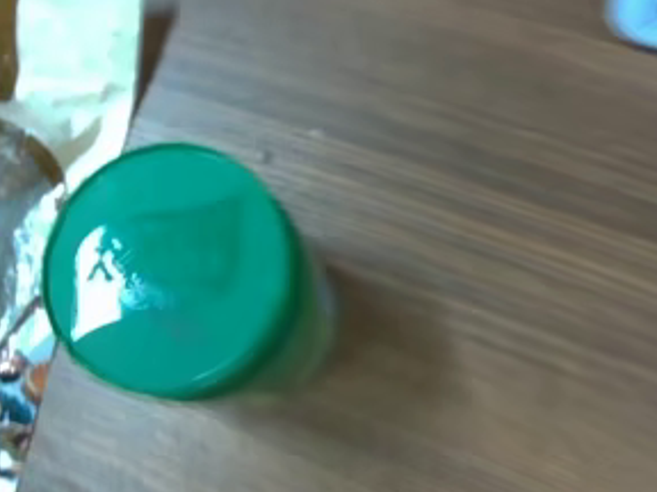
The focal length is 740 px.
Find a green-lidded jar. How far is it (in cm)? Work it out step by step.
Position in the image: (185, 294)
Opposite edges: (170, 143), (200, 399)
Apparent size = sqrt((200 - 170)**2 + (399 - 143)**2) = 258 px
Real size ~ 6.6 cm
Distance = focal length * real size / apparent size = 740 * 6.6 / 258 = 18.9 cm
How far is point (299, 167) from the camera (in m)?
0.275
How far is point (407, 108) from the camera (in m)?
0.273
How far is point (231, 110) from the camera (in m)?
0.284
